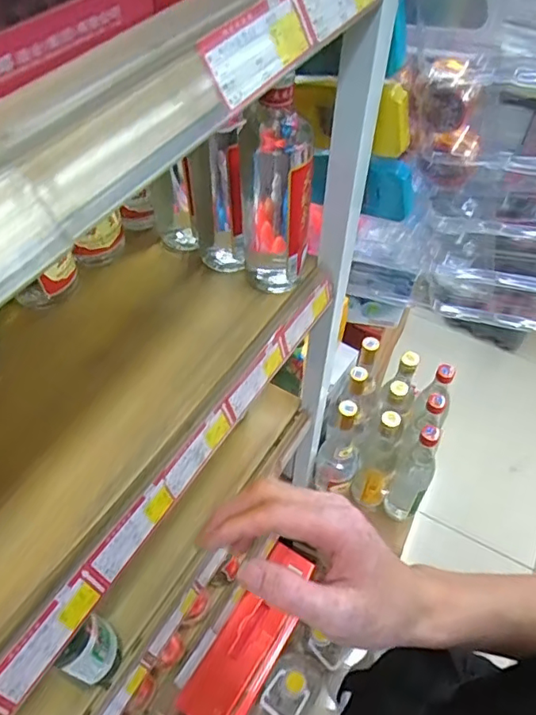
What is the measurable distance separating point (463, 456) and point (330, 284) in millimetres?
1433

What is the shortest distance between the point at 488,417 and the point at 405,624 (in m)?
1.65

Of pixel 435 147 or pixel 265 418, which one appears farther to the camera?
pixel 265 418

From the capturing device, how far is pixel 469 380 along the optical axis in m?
1.84

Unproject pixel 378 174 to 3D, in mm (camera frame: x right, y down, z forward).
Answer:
(106, -175, 518)

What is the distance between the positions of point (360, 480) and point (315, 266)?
0.54 metres

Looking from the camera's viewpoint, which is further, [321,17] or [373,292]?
[373,292]

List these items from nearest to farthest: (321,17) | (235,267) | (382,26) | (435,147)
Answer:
(321,17)
(382,26)
(435,147)
(235,267)

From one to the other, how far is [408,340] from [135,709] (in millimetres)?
1333

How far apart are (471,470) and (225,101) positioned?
1805mm

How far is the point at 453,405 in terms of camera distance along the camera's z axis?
182.2cm

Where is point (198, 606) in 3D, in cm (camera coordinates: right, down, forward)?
(-11.6, 41.7, 90.7)

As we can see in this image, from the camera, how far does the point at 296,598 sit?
0.32m

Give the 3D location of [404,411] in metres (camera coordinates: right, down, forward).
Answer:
(0.254, 0.101, 1.005)

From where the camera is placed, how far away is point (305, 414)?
0.86 m

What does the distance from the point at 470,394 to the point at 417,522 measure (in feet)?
1.56

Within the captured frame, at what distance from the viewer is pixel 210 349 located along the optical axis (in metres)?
0.53

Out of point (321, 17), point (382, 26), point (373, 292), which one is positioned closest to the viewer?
point (321, 17)

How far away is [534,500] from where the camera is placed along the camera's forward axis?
1.87m

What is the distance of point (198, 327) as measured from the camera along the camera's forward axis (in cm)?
54.4

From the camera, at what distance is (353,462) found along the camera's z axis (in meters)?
0.99

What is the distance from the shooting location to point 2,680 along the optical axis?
37.2 cm
